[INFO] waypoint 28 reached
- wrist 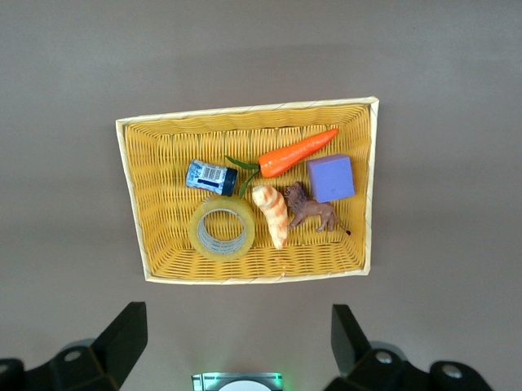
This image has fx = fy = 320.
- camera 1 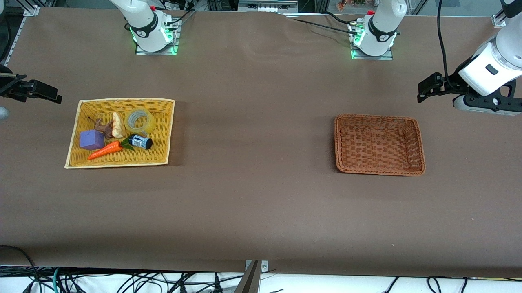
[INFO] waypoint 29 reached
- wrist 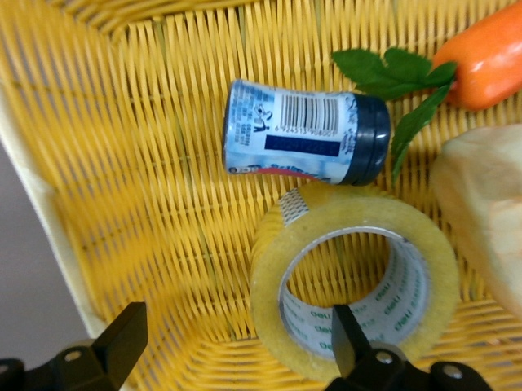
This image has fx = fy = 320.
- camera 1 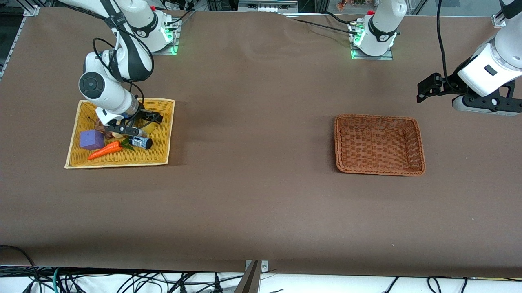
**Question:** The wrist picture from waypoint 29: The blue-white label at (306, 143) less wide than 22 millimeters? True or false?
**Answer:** False.

